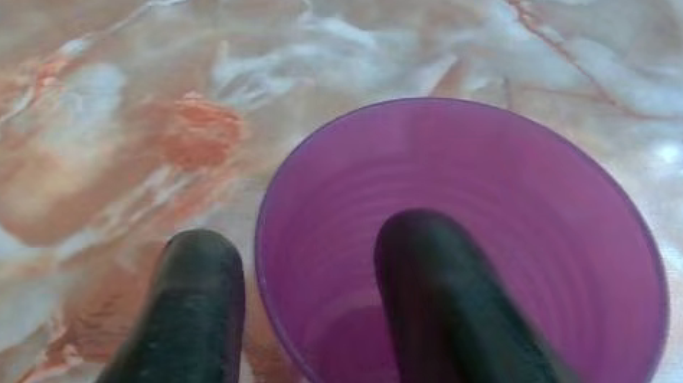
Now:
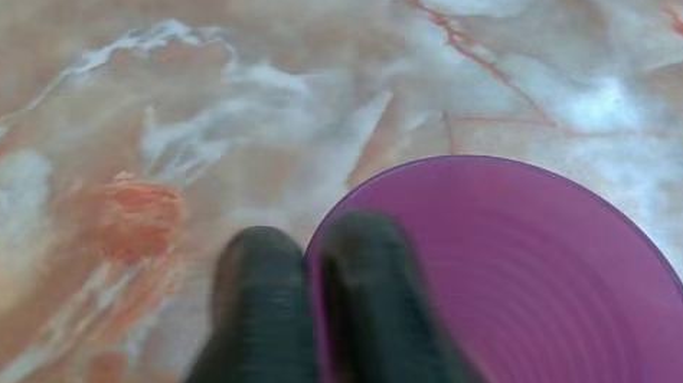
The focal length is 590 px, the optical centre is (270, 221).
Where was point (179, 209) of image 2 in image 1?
[240, 130]
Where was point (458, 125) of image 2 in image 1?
[519, 93]
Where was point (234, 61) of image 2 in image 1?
[308, 12]
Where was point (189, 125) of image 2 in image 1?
[260, 61]
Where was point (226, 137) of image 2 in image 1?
[294, 75]
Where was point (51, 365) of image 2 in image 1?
[104, 245]
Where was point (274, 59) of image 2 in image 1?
[347, 15]
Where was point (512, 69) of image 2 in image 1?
[578, 51]
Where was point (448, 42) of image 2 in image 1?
[518, 20]
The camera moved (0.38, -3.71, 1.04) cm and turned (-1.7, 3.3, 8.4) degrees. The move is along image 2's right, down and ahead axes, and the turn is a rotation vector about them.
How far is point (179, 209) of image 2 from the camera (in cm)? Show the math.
In image 1: (240, 130)
Lens distortion: small
With the camera's turn undone = (240, 130) rotated by (1.7, -3.3, -8.4) degrees = (191, 119)
Shift in y = 119 - 209 = -90 px
Pixels from centre = 119 - 221 = -102 px
Depth = (focal length * move down - pixels from centre * move ahead) / shift = (590 * (-3.71) - (-102) * 1.04) / (-90) = (-2188.9 - (-106.08)) / (-90) = -2082.82 / (-90) = 23.1 cm
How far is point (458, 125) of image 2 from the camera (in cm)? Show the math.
In image 1: (519, 93)
Lens distortion: small
With the camera's turn undone = (519, 93) rotated by (1.7, -3.3, -8.4) degrees = (460, 45)
Shift in y = 45 - 125 = -80 px
Pixels from centre = 45 - 221 = -176 px
Depth = (focal length * move down - pixels from centre * move ahead) / shift = (590 * (-3.71) - (-176) * 1.04) / (-80) = (-2188.9 - (-183.04)) / (-80) = -2005.86 / (-80) = 25.1 cm
